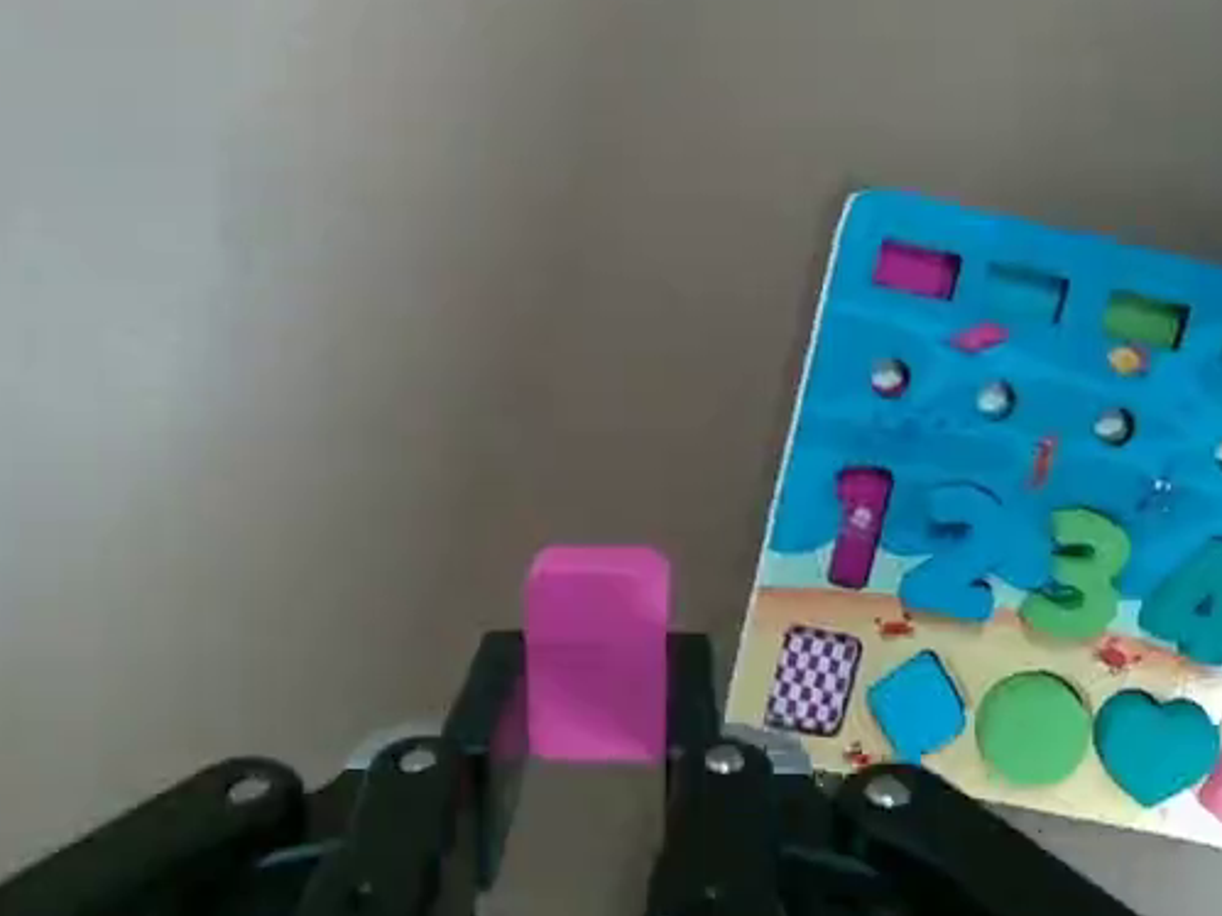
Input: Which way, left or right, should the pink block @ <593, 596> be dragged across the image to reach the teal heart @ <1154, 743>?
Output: right
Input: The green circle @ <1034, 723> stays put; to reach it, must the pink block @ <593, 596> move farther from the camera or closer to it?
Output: farther
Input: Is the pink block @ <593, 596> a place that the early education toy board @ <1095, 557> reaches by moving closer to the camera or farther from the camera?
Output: closer
